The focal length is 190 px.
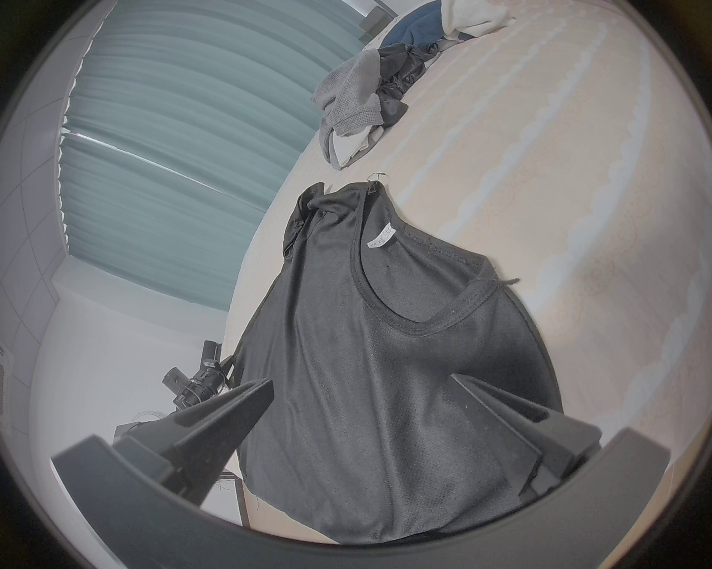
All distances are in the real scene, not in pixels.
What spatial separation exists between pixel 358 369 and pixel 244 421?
0.107m

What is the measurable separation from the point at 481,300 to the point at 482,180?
0.316 ft

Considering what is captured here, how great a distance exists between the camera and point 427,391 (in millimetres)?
107

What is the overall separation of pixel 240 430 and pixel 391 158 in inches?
11.65

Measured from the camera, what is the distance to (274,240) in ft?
2.013

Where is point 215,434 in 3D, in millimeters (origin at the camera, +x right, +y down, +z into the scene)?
(-48, 51, 45)

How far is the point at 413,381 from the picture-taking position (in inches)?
4.59

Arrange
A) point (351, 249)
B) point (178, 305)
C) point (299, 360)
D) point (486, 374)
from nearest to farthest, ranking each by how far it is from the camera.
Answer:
point (486, 374) < point (351, 249) < point (299, 360) < point (178, 305)

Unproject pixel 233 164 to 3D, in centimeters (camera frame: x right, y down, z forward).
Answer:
(-95.9, -94.5, 119.9)

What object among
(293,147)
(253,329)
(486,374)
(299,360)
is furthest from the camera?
(293,147)

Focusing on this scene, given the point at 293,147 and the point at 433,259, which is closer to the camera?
the point at 433,259

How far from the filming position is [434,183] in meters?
0.159

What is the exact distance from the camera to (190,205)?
1311mm

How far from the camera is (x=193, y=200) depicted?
4.217 feet

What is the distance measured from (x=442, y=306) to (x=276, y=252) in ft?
1.655

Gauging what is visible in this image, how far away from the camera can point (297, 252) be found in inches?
13.26

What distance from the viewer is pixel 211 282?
2.005 meters

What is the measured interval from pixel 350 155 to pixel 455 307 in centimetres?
31.0

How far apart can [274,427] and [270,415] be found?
0.99 inches

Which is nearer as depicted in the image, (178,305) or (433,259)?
(433,259)

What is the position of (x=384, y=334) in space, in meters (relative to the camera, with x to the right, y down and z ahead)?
(0.023, 0.039, 0.149)

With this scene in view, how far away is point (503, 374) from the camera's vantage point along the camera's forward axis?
3.09 inches

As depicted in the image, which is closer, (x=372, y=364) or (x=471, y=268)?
(x=471, y=268)
